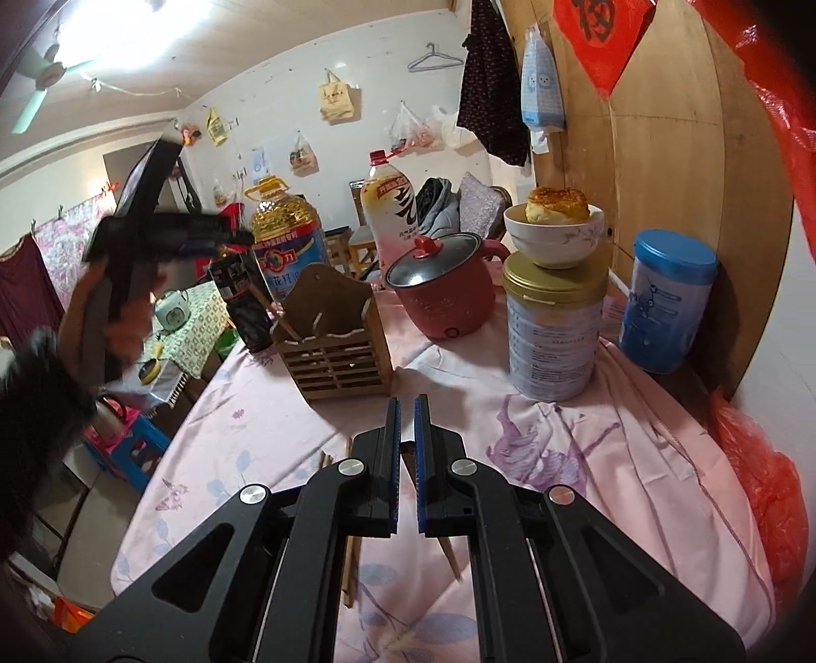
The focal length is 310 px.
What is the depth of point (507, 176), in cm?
204.3
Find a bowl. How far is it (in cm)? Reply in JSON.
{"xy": [554, 247], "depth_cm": 28.3}
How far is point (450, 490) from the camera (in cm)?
6.8
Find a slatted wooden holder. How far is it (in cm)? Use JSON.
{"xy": [341, 355], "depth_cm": 42.3}
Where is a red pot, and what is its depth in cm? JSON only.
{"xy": [443, 284], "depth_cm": 44.7}
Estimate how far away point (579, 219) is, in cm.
26.2
